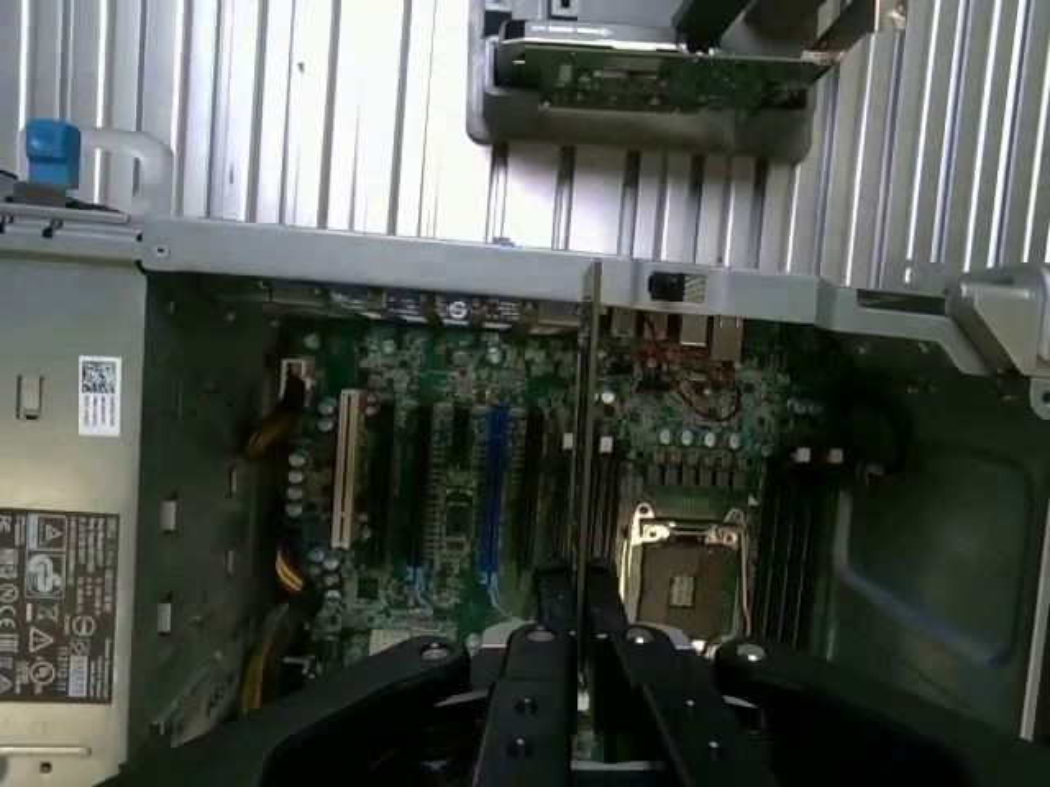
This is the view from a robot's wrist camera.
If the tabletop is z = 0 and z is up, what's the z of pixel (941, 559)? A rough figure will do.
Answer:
10 cm
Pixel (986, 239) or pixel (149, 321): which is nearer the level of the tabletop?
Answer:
pixel (986, 239)
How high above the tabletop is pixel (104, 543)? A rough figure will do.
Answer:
15 cm
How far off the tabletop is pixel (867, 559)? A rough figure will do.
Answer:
4 cm
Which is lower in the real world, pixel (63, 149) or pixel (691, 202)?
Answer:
pixel (691, 202)
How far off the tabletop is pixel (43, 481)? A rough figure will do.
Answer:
15 cm
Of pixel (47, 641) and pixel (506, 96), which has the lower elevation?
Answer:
pixel (506, 96)
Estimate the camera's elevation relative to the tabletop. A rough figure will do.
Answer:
37 cm
